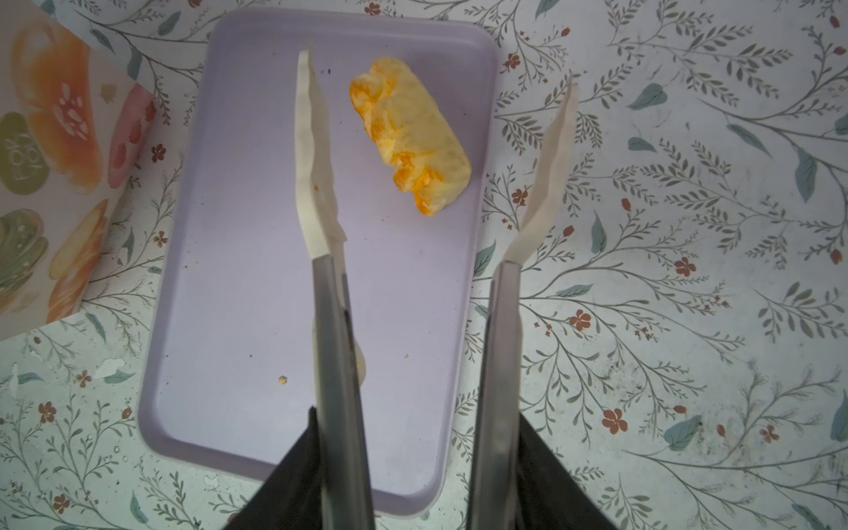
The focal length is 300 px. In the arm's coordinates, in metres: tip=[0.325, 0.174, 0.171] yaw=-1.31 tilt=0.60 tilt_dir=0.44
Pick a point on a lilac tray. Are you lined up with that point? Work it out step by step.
Lilac tray: at (231, 339)
Going straight down, the gripper lands at: (440, 346)
Gap right in the image ≈ -0.185 m
Gap up in the image ≈ 0.004 m
Image right, in the arm's axes = (cos(yaw), sin(yaw)) = (cos(-1.31), sin(-1.31)) = (0.258, -0.966)
Image up, in the arm's axes = (-sin(yaw), cos(yaw)) = (0.966, 0.258)
Move = gap right × image right + gap up × image up = -0.185 × (0.258, -0.966) + 0.004 × (0.966, 0.258) = (-0.044, 0.180) m
Goal = tip + move = (0.325, 0.174) + (-0.044, 0.180) = (0.281, 0.354) m
Distance to move = √((-0.044)² + 0.180²) = 0.185 m
Lined up (within 0.02 m)? 0.185 ≥ 0.02, so no
